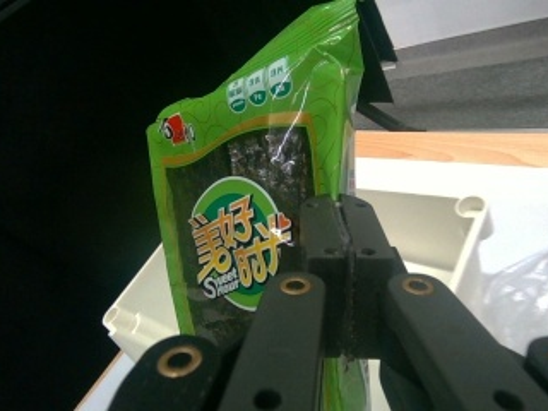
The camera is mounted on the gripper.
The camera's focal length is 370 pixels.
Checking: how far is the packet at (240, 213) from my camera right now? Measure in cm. 14.5
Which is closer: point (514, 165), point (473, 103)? point (514, 165)
